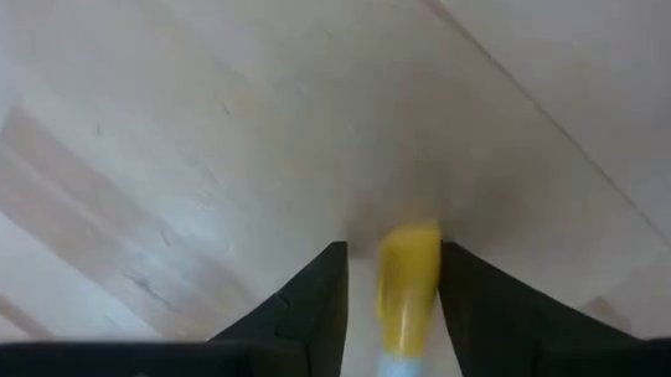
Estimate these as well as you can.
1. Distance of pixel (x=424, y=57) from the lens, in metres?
About 0.077 metres.
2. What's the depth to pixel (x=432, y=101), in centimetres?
About 8.0 centimetres.
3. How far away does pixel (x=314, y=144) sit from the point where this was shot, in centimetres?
About 8.5 centimetres.
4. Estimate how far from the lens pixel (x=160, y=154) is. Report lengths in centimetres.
About 9.3 centimetres.
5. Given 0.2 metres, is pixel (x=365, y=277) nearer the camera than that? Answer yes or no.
Yes.
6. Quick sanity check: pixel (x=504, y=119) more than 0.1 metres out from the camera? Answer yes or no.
No.
